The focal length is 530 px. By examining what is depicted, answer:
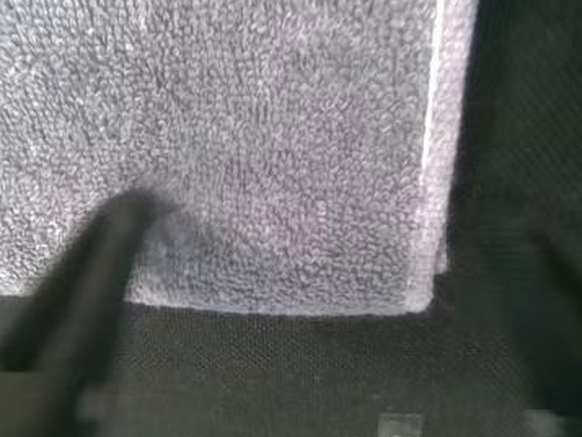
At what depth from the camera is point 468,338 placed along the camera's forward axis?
0.151 m

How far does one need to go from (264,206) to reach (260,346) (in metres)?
0.053

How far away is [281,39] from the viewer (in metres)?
0.106

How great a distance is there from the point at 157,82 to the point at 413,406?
123 mm

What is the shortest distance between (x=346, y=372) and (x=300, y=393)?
0.057ft

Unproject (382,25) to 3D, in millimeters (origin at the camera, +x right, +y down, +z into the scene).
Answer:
(17, -37, 104)

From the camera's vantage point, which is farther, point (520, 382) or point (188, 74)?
point (520, 382)

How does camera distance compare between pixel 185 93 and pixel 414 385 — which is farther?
pixel 414 385

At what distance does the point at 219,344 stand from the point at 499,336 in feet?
0.265

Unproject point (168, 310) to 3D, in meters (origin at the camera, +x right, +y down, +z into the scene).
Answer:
(-0.036, 0.027, 0.152)

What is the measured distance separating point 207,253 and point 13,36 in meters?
0.064

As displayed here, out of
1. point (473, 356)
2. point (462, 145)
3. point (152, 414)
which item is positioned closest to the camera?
point (462, 145)

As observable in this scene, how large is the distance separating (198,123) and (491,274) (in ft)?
0.276

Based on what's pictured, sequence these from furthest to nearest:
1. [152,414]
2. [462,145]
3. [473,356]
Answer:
[152,414]
[473,356]
[462,145]

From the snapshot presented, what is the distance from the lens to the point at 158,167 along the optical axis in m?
0.120

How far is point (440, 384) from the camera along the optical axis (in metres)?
0.160

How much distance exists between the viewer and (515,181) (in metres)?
0.127

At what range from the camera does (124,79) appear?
0.111 m

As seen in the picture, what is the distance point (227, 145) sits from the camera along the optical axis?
0.117 meters

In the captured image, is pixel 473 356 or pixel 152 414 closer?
pixel 473 356

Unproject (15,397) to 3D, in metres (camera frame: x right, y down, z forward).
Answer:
(-0.039, 0.025, 0.072)

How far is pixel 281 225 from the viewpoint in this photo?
0.126 metres

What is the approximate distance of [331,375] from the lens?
6.37 inches
